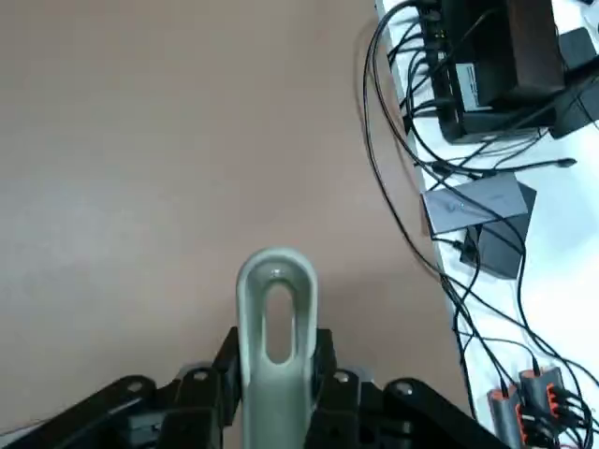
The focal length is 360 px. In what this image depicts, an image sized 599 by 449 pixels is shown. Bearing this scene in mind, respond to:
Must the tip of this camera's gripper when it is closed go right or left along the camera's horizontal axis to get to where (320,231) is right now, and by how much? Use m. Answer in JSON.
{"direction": "right", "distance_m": 0.034}

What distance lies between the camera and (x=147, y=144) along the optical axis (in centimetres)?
43.8

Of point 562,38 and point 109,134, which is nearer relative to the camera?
point 109,134

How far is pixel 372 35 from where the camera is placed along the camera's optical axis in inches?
21.57

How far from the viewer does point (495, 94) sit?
0.501m

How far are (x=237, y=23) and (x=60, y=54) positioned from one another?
219 mm

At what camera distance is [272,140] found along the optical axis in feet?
1.588

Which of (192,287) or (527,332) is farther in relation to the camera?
(527,332)

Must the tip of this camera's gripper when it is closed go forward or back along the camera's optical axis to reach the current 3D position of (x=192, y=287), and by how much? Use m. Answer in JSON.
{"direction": "forward", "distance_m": 0.280}

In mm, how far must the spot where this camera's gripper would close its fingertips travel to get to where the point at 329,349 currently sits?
33

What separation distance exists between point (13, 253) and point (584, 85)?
82.8cm

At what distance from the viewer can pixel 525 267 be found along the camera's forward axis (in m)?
0.586

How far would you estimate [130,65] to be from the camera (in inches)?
17.38

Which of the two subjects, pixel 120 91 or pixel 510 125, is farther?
pixel 510 125

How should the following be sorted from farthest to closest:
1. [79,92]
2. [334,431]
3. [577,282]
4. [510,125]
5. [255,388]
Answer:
[577,282] > [510,125] > [79,92] > [255,388] > [334,431]

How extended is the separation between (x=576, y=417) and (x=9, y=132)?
2.721 feet

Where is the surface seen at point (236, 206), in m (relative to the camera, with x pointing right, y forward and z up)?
(-0.082, 0.462, 0.030)

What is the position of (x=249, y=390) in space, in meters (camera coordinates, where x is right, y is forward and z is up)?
(-0.019, 0.136, -0.061)

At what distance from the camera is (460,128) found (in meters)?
0.530

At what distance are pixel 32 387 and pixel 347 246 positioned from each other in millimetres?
395

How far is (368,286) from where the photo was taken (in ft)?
1.651

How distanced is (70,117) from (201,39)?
0.619ft

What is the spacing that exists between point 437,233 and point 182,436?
51.0 cm

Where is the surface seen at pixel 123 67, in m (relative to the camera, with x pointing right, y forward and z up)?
(-0.217, 0.439, 0.197)

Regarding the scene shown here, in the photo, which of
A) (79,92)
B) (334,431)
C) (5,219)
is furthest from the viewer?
(79,92)

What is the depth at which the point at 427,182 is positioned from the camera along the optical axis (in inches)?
21.56

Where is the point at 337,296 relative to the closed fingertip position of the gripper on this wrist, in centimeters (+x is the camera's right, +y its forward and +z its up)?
(5.7, 33.3, -3.9)
